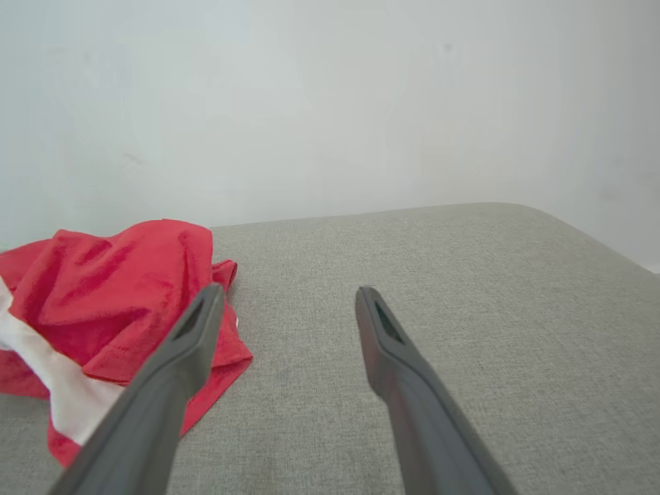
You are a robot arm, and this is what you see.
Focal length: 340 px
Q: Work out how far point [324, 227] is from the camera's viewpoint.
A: It's about 40.3cm away.
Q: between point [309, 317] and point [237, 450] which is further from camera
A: Point [309, 317] is the more distant one.
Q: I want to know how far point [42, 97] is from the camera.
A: It's roughly 48.3cm from the lens.
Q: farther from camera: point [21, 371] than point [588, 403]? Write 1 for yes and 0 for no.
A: 0
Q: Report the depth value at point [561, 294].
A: I'd say 28.4cm.
